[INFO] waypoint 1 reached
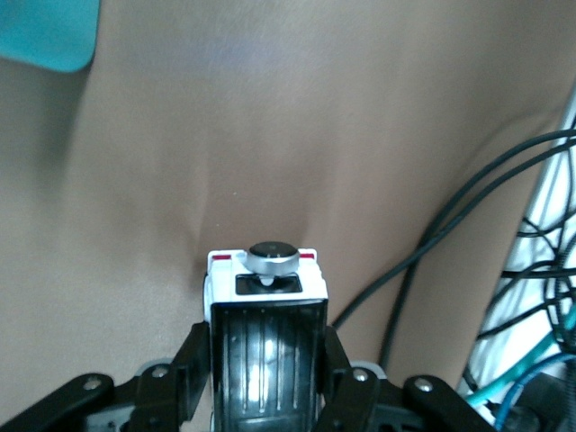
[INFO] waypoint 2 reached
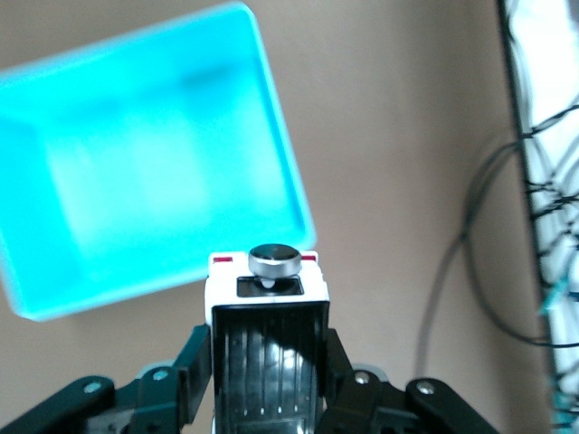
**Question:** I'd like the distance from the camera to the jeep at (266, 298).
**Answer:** 13.2 centimetres

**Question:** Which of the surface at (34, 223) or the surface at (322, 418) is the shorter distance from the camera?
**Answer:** The surface at (322, 418)

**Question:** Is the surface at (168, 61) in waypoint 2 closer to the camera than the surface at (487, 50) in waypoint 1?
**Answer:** No

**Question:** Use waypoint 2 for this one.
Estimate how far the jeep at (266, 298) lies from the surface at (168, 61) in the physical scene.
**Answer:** 32.7 centimetres

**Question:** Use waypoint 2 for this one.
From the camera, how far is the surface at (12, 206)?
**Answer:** 35.1 centimetres

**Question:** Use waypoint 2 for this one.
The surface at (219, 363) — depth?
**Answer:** 13.2 centimetres

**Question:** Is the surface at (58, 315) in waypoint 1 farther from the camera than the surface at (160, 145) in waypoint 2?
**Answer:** No

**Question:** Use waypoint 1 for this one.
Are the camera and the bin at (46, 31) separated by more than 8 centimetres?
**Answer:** Yes

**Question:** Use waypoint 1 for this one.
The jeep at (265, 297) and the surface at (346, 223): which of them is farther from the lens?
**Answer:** The surface at (346, 223)

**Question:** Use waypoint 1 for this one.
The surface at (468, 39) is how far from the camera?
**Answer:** 21.1 centimetres

